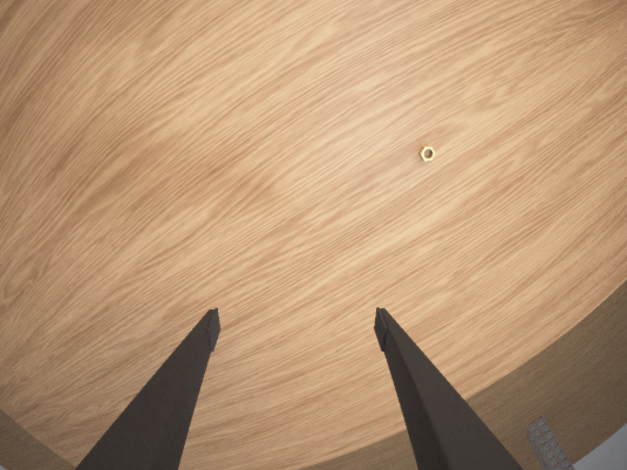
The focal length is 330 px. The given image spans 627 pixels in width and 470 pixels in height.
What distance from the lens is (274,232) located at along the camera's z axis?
0.774 feet

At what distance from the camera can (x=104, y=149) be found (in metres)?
0.200

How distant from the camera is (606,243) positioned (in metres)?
0.270

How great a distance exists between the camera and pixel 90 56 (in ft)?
0.562

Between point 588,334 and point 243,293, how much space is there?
1.947 metres

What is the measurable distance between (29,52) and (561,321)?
57.8 centimetres

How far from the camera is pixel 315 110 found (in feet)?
0.668

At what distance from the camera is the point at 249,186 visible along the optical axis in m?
0.221

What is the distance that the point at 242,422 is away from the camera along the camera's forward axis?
1.071 ft

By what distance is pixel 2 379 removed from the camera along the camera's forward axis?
0.298 m

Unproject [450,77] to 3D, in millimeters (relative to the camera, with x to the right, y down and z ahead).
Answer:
(95, -107, 199)

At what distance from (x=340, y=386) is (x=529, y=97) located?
0.307m

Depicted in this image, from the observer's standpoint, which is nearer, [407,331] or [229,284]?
[229,284]

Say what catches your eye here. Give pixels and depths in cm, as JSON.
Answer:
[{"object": "nut", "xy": [422, 152], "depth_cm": 21.5}]

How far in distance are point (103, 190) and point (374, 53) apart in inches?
8.37

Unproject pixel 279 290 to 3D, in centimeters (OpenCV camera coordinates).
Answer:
(-2.6, 4.3, 25.6)

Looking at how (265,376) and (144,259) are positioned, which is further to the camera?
(265,376)

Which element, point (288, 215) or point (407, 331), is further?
point (407, 331)
